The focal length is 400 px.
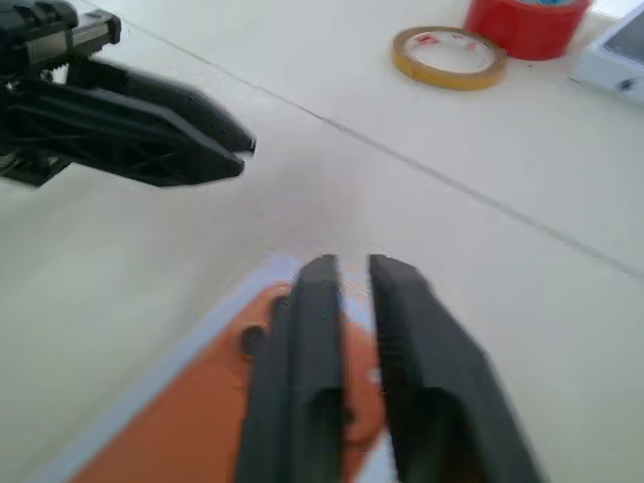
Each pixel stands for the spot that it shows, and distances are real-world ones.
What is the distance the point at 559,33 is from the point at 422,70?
16.0 cm

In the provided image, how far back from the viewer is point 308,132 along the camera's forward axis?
1.009 feet

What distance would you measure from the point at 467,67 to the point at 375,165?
0.572 ft

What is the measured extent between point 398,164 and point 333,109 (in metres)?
0.08

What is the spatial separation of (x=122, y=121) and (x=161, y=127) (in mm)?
13

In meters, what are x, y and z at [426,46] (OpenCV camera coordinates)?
(0.112, -0.198, 0.402)

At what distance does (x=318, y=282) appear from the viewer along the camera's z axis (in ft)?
0.26

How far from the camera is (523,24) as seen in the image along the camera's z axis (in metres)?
0.38

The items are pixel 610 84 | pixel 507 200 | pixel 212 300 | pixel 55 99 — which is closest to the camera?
pixel 55 99

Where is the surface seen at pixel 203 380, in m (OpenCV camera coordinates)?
(-0.047, 0.058, 0.164)

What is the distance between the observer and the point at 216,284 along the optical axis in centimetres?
21.5

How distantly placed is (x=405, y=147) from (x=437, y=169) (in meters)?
0.03

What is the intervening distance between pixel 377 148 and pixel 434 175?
47mm

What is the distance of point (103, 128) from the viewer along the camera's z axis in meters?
0.13

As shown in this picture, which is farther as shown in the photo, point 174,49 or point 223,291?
point 174,49

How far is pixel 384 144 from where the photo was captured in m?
0.30

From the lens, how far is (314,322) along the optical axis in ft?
0.22

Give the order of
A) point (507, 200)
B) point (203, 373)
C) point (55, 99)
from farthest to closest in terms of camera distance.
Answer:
point (507, 200) > point (203, 373) > point (55, 99)

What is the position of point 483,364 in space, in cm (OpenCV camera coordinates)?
(2.7, 2.0, 6.4)

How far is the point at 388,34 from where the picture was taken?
0.42 metres

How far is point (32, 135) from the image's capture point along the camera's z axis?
134 mm

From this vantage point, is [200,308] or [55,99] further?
[200,308]

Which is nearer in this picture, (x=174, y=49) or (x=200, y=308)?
(x=200, y=308)
